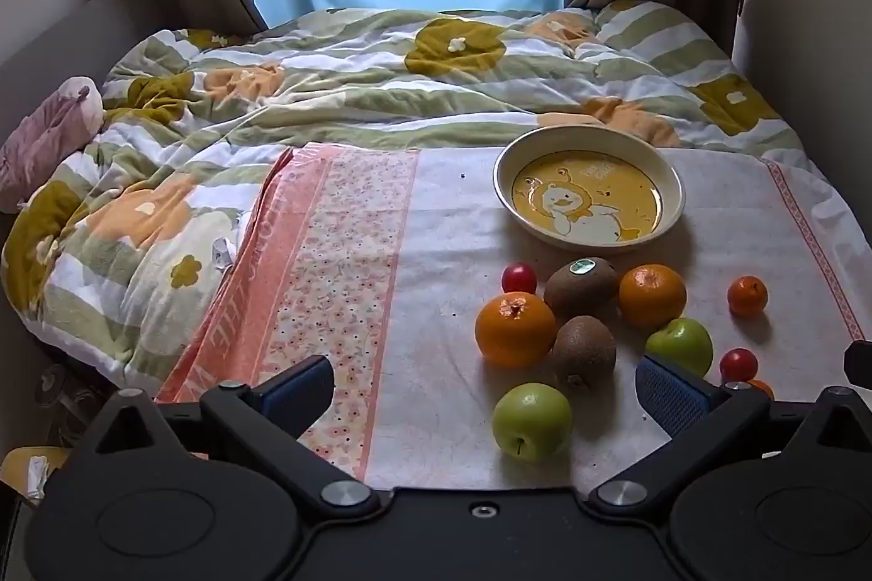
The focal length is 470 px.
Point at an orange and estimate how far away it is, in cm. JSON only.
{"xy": [514, 327], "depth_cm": 33.7}
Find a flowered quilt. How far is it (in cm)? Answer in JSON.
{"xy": [115, 260], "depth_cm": 67.2}
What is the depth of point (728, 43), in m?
1.357
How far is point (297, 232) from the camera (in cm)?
47.7
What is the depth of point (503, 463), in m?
0.310
